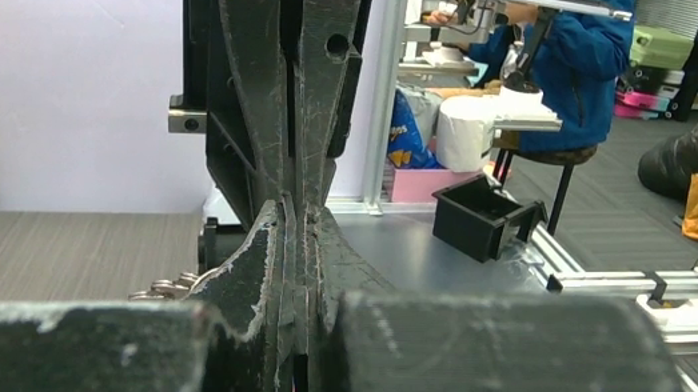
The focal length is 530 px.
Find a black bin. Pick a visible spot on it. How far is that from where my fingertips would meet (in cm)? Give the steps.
Where the fingertips would meet: pixel (297, 217), depth ≈ 14.9 cm
Black bin: pixel (478, 220), depth ≈ 78.8 cm
Ahead = object depth - fingertip depth = 78.8 - 14.9 = 63.9 cm
Right of the fingertips ≈ 25.8 cm
Down from the fingertips ≈ 8.3 cm
Straight-line distance = sqrt(ahead^2 + right^2 + down^2) = sqrt(63.9^2 + 25.8^2 + 8.3^2) = 69.4 cm
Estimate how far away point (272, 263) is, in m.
0.099
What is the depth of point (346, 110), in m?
0.191
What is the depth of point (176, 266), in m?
0.757
